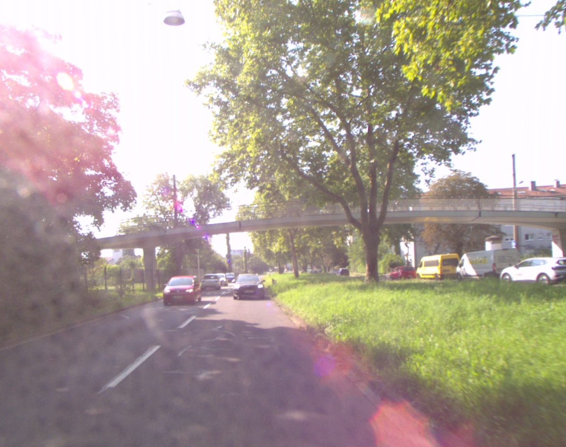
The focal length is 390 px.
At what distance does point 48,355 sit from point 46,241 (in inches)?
205

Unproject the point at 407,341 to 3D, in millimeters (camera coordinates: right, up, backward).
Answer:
(2005, -1981, -6501)

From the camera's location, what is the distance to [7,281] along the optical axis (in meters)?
9.06

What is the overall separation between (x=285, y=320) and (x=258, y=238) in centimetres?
3746

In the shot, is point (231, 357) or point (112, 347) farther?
point (112, 347)

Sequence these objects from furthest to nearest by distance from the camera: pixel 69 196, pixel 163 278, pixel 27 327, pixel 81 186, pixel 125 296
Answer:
pixel 163 278 > pixel 125 296 > pixel 81 186 > pixel 69 196 > pixel 27 327

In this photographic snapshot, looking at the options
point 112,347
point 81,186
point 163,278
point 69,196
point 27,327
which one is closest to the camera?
point 112,347

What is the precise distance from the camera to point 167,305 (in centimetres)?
1892

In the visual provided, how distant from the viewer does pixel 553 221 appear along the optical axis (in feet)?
115

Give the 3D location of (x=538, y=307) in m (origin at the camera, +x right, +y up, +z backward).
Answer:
(5.44, -1.87, -8.89)

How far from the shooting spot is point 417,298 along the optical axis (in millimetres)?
11269

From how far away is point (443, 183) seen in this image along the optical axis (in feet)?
175

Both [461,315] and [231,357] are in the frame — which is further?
[461,315]

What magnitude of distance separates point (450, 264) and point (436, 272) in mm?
1637

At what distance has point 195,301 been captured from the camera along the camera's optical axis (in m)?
19.1

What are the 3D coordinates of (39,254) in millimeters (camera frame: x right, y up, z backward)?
(-7089, -896, -10547)

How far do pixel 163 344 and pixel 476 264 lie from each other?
29.7 m

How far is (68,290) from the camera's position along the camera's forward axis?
40.9 feet

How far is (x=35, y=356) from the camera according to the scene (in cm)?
744

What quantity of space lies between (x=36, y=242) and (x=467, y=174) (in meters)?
53.3

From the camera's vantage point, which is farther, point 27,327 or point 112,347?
point 27,327

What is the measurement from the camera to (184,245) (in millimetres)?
37848

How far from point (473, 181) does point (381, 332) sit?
51508 millimetres
